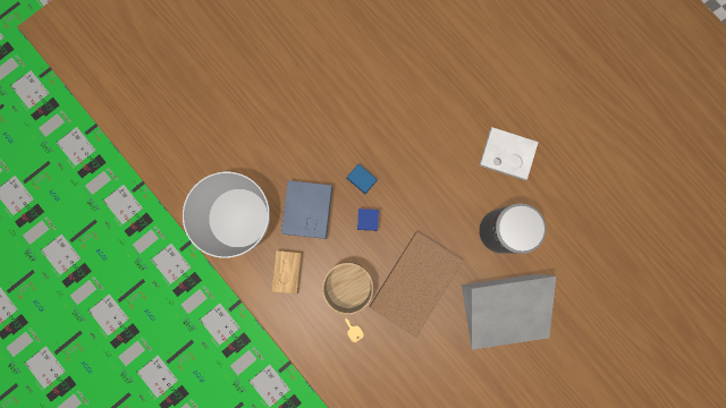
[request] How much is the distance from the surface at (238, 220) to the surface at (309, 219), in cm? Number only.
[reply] 12.4
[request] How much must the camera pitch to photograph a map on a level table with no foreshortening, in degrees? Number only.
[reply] 5
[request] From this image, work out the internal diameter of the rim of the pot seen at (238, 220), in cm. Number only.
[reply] 12.7
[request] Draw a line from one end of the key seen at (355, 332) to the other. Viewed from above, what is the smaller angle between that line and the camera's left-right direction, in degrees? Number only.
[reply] 57
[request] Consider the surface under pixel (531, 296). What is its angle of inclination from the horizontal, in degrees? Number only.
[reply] 35
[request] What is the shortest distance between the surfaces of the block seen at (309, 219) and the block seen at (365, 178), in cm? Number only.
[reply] 2.8
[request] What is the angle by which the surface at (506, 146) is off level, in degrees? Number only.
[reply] 0
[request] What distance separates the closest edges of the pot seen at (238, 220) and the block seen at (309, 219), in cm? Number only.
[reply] 2.0
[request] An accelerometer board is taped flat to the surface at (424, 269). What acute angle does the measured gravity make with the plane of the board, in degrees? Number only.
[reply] 90
